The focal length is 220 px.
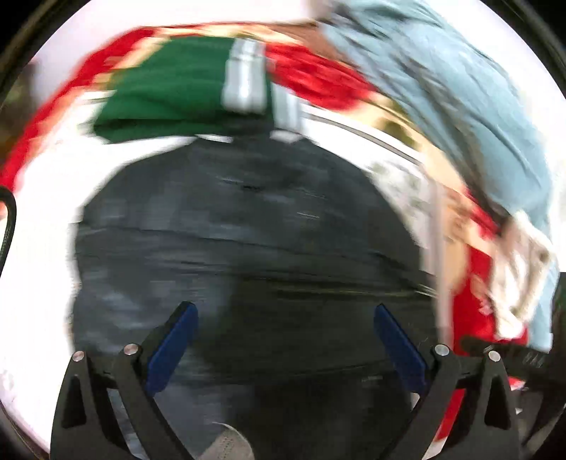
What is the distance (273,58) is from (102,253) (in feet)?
1.848

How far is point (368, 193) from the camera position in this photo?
1.088 feet

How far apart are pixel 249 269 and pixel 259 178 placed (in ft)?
0.410

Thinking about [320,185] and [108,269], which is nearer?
[108,269]

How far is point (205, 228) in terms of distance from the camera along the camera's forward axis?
10.03 inches

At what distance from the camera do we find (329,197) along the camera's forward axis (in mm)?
308

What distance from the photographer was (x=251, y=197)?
28.1cm

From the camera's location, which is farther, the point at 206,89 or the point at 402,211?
the point at 402,211

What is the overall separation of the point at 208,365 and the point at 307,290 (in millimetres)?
147

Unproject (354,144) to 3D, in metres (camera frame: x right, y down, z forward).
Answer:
(0.136, -0.179, 0.376)

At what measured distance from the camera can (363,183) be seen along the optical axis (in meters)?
0.336

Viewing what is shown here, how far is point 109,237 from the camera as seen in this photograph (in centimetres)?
22.2

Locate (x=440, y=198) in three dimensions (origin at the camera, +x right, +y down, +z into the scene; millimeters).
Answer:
(348, -86, 387)

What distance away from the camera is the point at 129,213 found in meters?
0.240

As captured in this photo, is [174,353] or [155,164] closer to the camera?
[174,353]

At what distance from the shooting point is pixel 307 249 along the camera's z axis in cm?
27.3

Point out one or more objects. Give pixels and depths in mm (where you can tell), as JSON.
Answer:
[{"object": "light blue garment", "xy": [460, 99]}, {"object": "dark grey garment", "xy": [244, 241], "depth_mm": 260}]

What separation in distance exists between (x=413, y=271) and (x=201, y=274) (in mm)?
307
